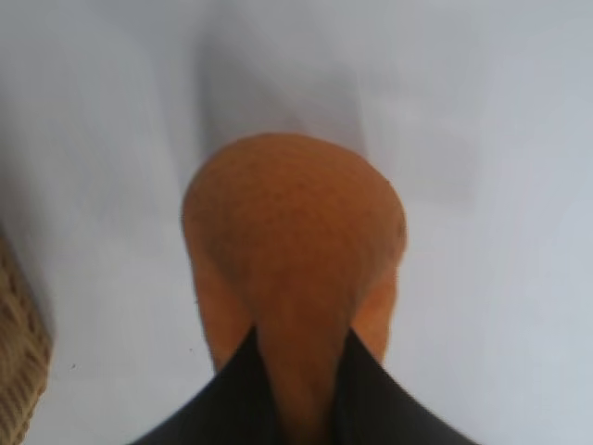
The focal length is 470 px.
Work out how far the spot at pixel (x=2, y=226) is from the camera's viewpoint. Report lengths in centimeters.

Around 19.0 cm.

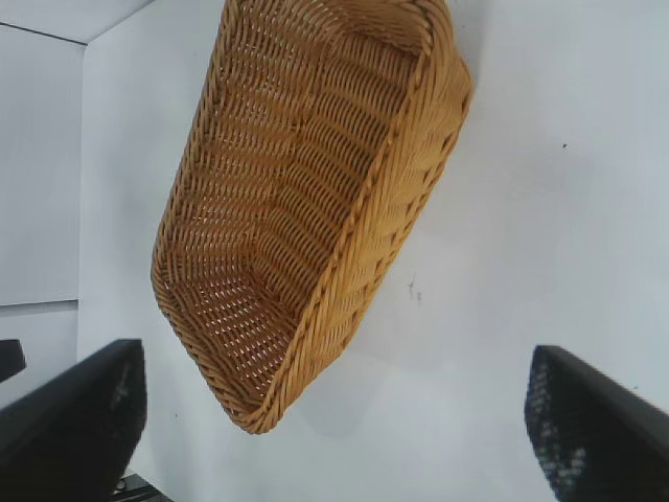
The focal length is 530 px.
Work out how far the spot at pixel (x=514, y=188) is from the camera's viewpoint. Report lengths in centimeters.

Around 30.3 cm.

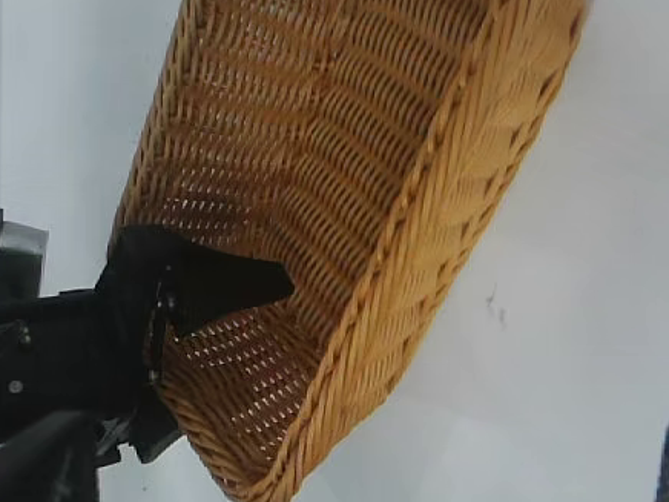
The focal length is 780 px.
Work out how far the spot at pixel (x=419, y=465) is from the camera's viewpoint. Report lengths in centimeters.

Around 36.4 cm.

